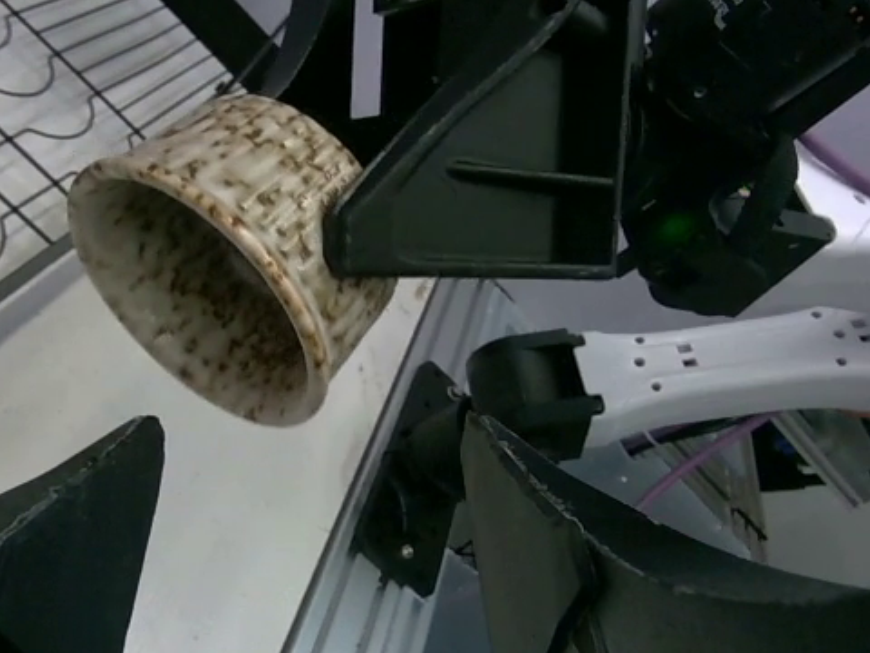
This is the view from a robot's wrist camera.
How wide do my fingers need to spread to hold the low tan cup at column 243, row 343?
1: 5.8 centimetres
2: 24.8 centimetres
3: 12.0 centimetres
=> 1
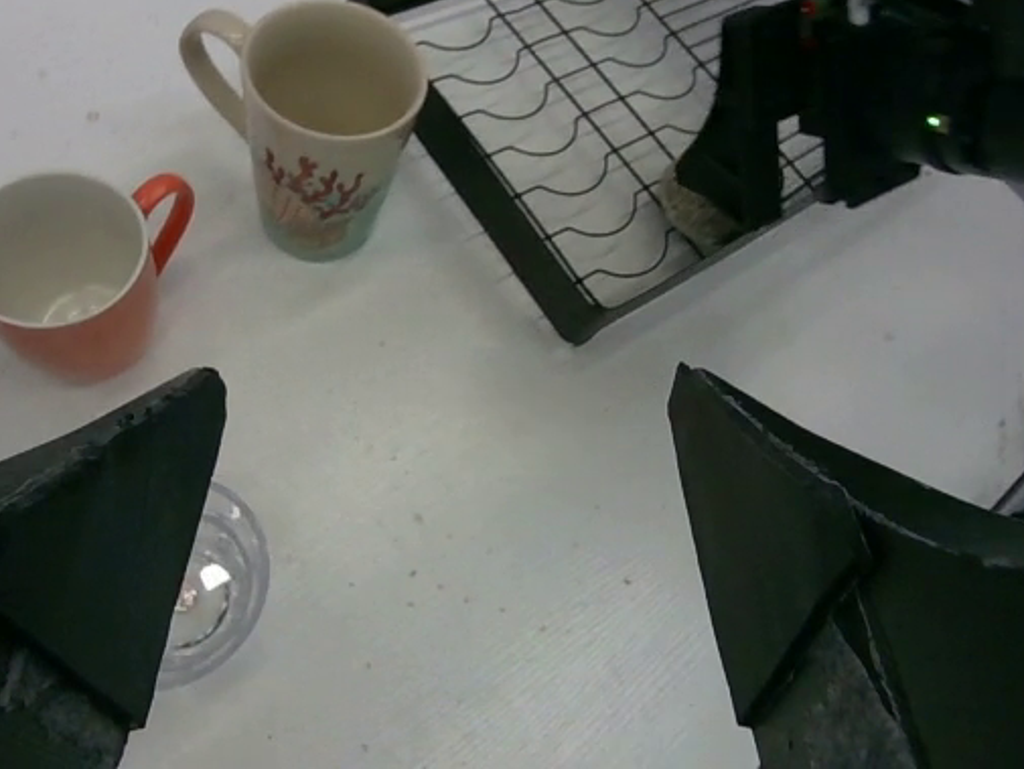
How wide do my fingers need to spread to hold the taller patterned mug at column 333, row 74?
1: 4.6 centimetres
2: 14.4 centimetres
3: 9.8 centimetres
4: 6.7 centimetres
=> 3
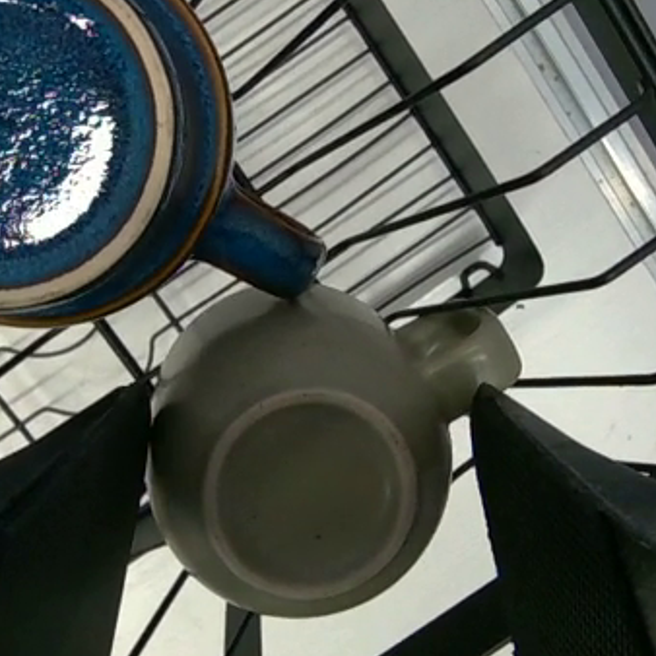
How wide do my fingers need to spread to hold the beige cup at column 303, row 453?
1: 5.2 centimetres
2: 3.2 centimetres
3: 2.0 centimetres
4: 8.4 centimetres
=> 1
